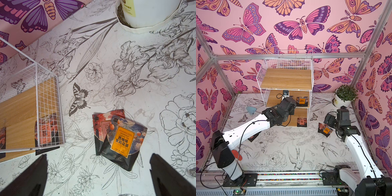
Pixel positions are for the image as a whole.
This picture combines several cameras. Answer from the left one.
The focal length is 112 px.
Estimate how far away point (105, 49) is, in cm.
32.2
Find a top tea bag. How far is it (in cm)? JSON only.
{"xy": [122, 141], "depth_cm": 24.0}
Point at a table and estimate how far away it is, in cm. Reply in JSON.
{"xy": [166, 78], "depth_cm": 24.8}
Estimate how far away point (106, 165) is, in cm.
25.3
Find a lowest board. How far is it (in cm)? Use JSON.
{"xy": [20, 112], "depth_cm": 36.9}
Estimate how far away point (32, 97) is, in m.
0.364
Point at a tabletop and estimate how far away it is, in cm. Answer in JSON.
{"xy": [183, 78], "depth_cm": 23.7}
